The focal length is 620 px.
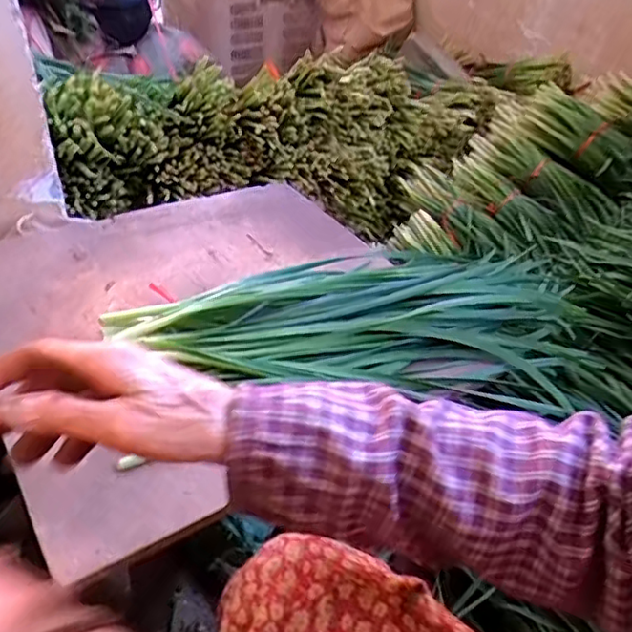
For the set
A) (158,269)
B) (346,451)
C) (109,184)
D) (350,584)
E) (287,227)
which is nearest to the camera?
(346,451)

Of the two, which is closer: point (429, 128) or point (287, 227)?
point (287, 227)

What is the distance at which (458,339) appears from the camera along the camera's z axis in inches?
23.64

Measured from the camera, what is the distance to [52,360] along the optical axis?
12.66 inches

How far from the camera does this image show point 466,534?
32.9 centimetres

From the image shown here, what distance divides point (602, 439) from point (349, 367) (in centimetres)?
25.2

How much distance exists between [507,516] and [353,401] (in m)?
0.099

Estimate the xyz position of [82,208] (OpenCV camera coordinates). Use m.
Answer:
(-0.377, -0.173, 1.003)

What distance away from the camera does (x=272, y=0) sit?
95.29 inches

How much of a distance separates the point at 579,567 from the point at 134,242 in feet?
1.886

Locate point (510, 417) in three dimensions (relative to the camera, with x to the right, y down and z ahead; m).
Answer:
(0.111, 0.058, 0.354)

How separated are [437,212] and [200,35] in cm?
164.3

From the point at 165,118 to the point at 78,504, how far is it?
733 mm

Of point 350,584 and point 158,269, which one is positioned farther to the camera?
point 158,269

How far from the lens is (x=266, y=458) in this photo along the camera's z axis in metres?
0.313

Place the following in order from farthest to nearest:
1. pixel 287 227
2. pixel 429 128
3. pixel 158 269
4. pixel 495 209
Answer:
pixel 429 128, pixel 495 209, pixel 287 227, pixel 158 269

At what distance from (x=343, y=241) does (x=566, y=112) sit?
1110 mm

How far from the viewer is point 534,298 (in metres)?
0.667

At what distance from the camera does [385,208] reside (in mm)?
1392

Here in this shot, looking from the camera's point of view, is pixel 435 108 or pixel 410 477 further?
pixel 435 108

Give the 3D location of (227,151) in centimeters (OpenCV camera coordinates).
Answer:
(-15.7, -29.4, 110.8)

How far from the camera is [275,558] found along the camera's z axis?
1.331 ft

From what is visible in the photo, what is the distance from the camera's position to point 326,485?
0.320 meters
